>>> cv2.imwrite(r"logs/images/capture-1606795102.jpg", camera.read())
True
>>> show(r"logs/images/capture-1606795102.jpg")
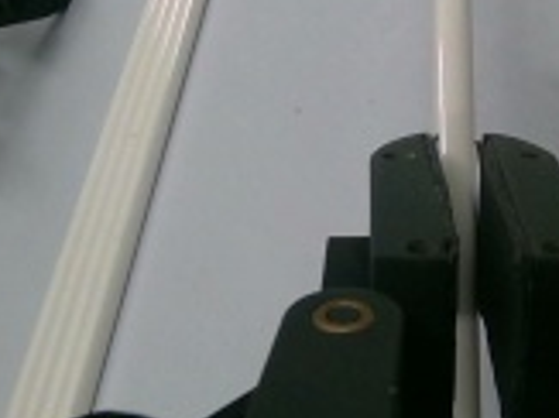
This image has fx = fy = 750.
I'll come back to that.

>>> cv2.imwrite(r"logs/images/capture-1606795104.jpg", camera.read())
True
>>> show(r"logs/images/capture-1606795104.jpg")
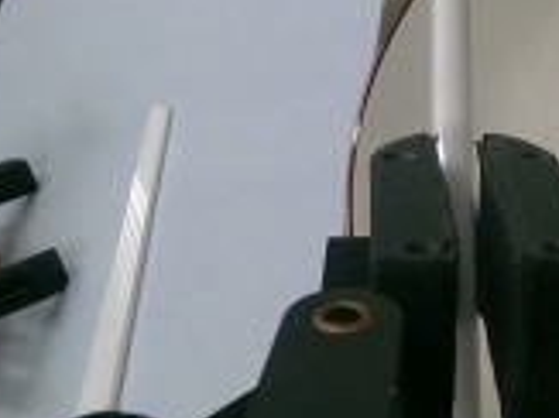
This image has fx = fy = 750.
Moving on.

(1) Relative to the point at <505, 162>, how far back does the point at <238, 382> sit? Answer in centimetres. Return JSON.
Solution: {"estimate_cm": 18.8}
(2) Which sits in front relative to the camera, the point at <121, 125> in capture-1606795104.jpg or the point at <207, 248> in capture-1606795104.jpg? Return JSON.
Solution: {"estimate": "point at <207, 248> in capture-1606795104.jpg"}
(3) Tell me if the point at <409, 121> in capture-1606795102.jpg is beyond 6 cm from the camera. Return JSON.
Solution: {"estimate": true}
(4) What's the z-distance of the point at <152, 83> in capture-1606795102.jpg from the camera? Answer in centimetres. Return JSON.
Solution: {"estimate_cm": 20.0}
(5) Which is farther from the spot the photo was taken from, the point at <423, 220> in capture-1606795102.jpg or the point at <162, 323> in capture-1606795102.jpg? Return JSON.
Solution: {"estimate": "point at <162, 323> in capture-1606795102.jpg"}
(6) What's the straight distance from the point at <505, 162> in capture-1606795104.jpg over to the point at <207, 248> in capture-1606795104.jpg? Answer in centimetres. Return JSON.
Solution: {"estimate_cm": 23.6}
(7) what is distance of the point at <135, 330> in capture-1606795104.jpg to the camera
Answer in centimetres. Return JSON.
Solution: {"estimate_cm": 34.4}
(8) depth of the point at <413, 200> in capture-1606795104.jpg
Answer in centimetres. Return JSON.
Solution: {"estimate_cm": 8.6}
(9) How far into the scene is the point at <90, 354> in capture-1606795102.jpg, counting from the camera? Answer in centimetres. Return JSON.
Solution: {"estimate_cm": 19.9}
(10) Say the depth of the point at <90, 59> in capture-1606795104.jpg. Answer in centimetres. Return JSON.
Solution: {"estimate_cm": 48.0}
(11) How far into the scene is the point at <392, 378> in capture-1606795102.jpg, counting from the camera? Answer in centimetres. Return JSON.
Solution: {"estimate_cm": 6.2}
